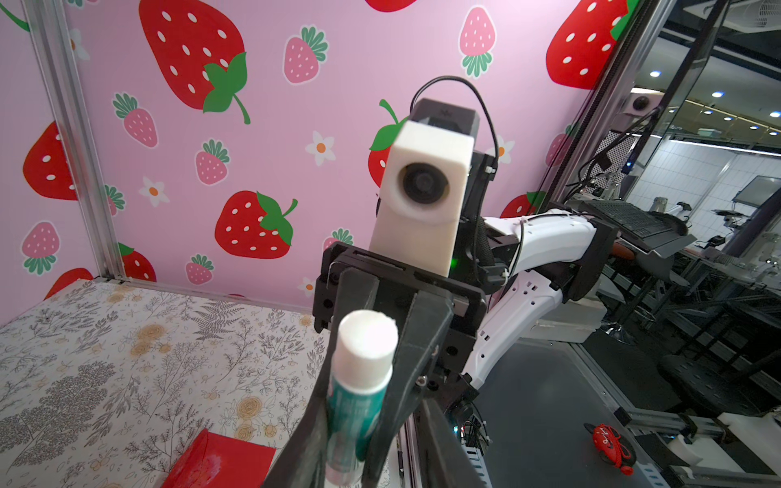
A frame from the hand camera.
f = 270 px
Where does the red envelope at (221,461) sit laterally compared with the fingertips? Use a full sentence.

With respect to the gripper tips, the lateral displacement of the red envelope at (221,461) is 0.227 m to the left.

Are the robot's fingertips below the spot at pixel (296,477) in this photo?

No.

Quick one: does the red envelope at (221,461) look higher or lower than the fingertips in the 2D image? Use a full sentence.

In the 2D image, the red envelope at (221,461) appears lower than the fingertips.

